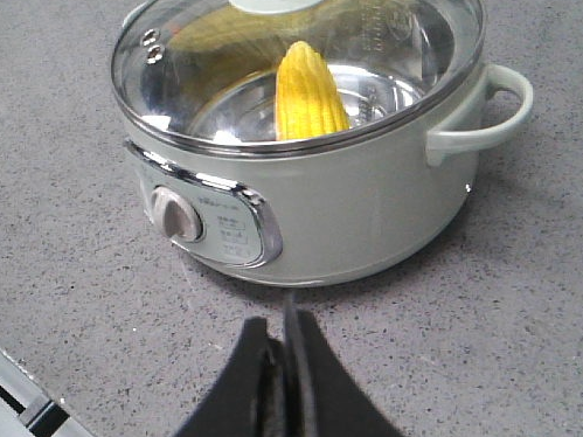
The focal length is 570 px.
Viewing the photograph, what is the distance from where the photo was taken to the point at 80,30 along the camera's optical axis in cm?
71.1

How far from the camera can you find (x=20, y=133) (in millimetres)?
577

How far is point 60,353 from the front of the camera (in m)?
0.39

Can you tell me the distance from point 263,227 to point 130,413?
0.14 meters

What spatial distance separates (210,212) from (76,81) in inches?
15.26

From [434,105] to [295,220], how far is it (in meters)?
0.10

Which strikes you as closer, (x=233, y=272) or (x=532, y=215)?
(x=233, y=272)

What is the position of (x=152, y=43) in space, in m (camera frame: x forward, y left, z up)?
(0.404, 0.099, 0.124)

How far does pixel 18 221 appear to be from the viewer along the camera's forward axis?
0.49m

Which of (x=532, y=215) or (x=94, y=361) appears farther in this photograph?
(x=532, y=215)

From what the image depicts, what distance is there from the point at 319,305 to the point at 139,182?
145mm

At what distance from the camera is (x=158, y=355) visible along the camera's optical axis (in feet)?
1.25

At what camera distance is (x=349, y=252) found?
0.35m

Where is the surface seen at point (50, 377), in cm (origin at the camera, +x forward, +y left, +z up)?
(38.0, 15.9, -10.5)

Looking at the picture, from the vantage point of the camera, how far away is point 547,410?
0.33m

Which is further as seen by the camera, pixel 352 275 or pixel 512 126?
pixel 352 275

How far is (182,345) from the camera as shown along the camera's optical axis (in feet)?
1.26
